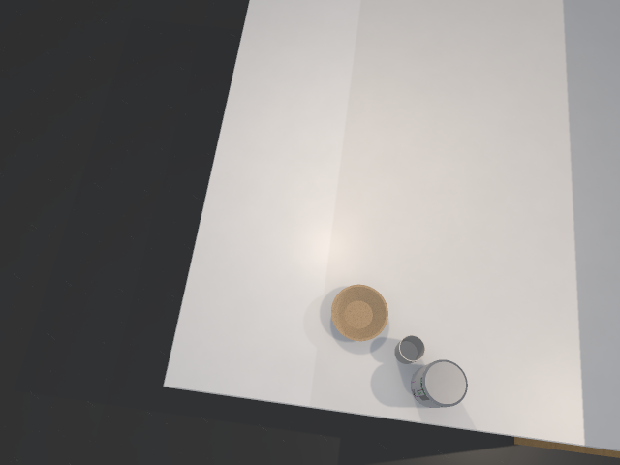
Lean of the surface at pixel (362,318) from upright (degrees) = 90
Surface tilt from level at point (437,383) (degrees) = 0
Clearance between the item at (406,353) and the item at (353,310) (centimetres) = 4
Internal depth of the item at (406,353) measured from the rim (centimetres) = 6
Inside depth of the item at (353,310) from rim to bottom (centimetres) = 2
